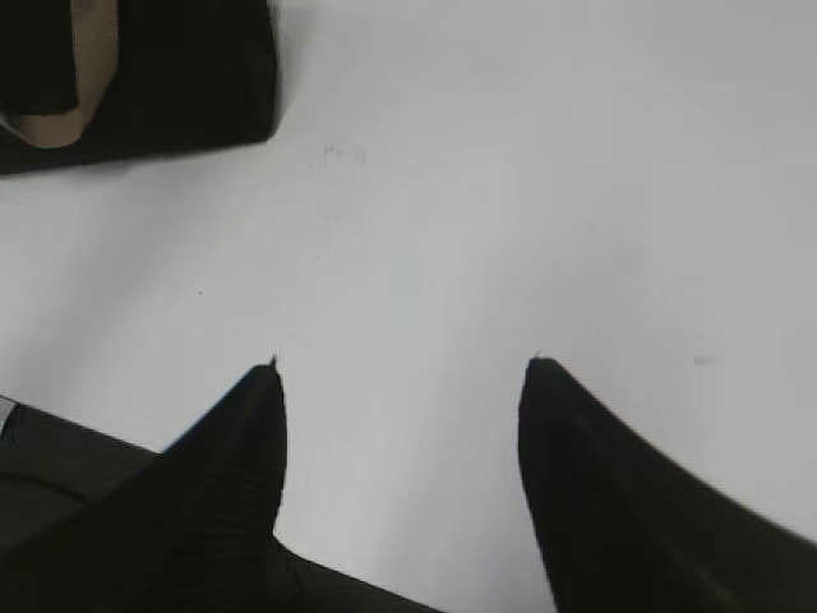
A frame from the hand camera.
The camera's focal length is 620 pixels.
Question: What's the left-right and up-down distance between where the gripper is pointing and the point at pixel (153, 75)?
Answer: 16.1 cm left and 2.5 cm up in the gripper's own frame.

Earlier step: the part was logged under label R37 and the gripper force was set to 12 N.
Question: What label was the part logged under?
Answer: The part was logged under label R37.

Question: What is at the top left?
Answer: A black object with a tan part

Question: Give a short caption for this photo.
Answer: Gripper over a mostly bare white table

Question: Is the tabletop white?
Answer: Yes, it's white.

